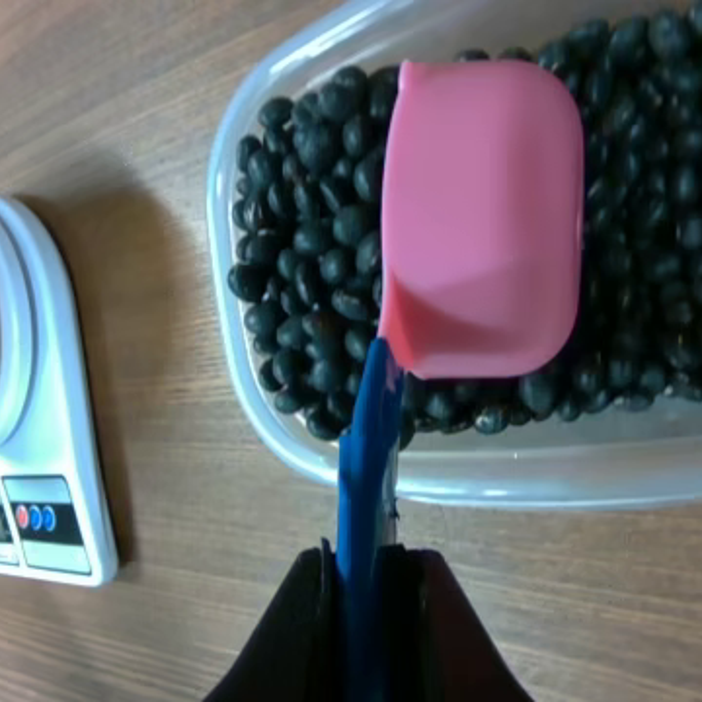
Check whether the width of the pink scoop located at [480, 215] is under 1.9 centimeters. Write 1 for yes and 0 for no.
0
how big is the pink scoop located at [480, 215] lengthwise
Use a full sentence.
At full length, the pink scoop located at [480, 215] measures close to 6.3 centimeters.
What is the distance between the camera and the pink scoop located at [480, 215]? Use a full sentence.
The z-distance from the camera to the pink scoop located at [480, 215] is 12.0 centimeters.
